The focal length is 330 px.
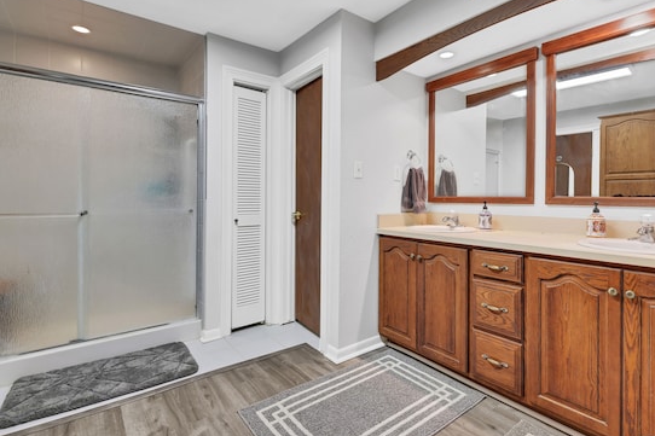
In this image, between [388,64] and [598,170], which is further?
[388,64]

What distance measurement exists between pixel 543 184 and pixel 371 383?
5.25 feet

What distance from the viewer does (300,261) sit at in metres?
2.89

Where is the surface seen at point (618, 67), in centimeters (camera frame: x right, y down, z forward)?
(158, -82, 165)

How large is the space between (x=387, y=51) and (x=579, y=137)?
1315 mm

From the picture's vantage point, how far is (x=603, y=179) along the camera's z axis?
1.73 metres

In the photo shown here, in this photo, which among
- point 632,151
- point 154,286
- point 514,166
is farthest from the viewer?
point 154,286

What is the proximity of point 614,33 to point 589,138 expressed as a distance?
55 cm

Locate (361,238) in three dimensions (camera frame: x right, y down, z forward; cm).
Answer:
(25, 14, 232)

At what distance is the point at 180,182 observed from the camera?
2.56 metres

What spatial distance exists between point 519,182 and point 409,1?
138 centimetres

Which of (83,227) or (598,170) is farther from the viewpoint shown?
(83,227)

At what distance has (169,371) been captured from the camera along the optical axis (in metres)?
2.13

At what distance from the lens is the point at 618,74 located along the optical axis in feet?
5.44

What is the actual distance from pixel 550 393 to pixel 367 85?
2.06 m

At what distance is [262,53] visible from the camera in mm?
2749

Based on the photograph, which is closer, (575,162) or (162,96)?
(575,162)

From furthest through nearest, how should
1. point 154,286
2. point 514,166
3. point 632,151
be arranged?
point 154,286 > point 514,166 > point 632,151

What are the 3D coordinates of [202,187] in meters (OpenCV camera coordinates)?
(-0.96, -0.24, 2.61)

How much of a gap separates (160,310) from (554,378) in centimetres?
251

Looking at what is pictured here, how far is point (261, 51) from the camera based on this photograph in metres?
2.74

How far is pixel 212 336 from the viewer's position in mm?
2645

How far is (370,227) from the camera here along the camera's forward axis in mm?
2367
